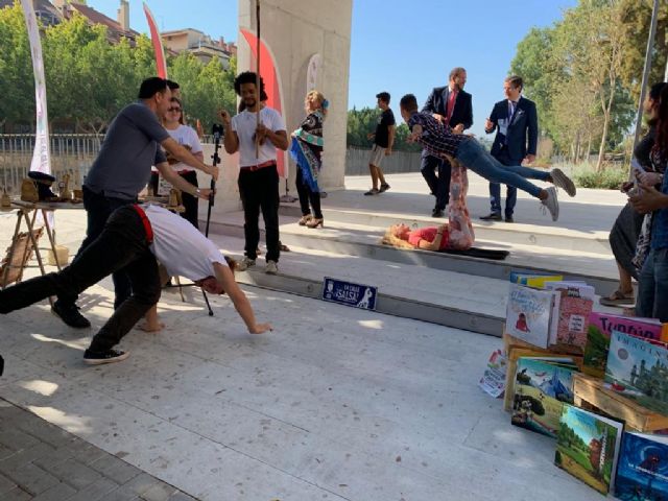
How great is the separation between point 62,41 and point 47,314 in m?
39.2

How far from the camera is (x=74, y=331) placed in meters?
3.67

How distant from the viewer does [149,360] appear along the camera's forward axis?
10.6 feet

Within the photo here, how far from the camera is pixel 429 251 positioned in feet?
18.5

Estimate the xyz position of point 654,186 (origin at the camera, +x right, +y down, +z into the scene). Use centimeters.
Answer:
(184, -37, 284)

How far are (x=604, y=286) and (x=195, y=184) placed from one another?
4.06m

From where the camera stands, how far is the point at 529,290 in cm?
274

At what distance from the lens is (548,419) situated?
97.0 inches

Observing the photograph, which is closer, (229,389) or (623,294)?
(229,389)

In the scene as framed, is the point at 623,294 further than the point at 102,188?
Yes

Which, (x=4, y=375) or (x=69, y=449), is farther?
(x=4, y=375)

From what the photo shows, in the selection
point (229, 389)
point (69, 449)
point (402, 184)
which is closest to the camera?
point (69, 449)

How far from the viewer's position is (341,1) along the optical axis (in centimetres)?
1044

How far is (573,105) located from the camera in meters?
28.3

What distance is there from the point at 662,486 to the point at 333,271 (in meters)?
3.68

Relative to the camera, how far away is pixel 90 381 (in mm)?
2916

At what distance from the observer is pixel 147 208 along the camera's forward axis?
3.15 meters

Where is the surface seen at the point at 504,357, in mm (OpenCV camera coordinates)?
(1005, 630, 2916)

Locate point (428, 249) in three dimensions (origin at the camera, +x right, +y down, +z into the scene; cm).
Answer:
(108, -1, 567)

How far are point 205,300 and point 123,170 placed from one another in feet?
4.36

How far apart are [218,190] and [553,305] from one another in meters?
6.34

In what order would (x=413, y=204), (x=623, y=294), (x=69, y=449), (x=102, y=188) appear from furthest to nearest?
(x=413, y=204) → (x=623, y=294) → (x=102, y=188) → (x=69, y=449)

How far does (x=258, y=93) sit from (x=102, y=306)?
2.36 meters
